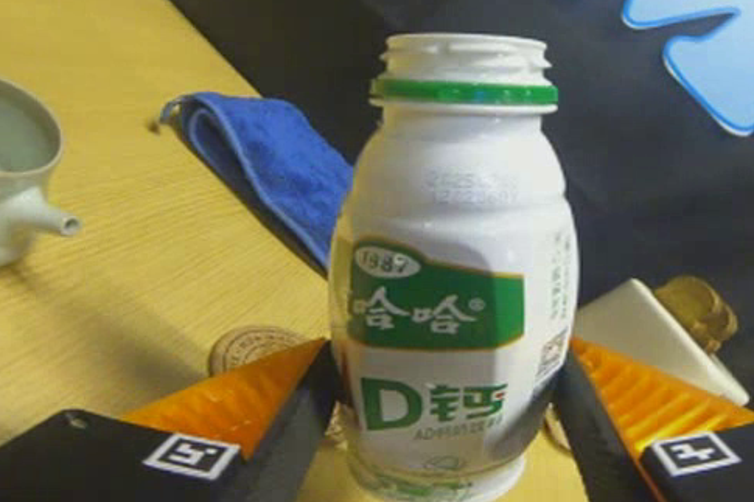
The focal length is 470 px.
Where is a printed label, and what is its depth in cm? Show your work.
Location: (432, 319)
Opposite edges: (348, 291), (523, 303)
Apparent size = √((523 − 348)² + (303 − 291)²) = 175 px
Physical size ≈ 3.9 cm
Distance = focal length × physical size / apparent size = 470 × 3.9 / 175 = 10.5 cm
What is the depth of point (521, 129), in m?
0.101
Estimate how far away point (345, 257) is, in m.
0.107
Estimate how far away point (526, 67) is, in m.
0.100
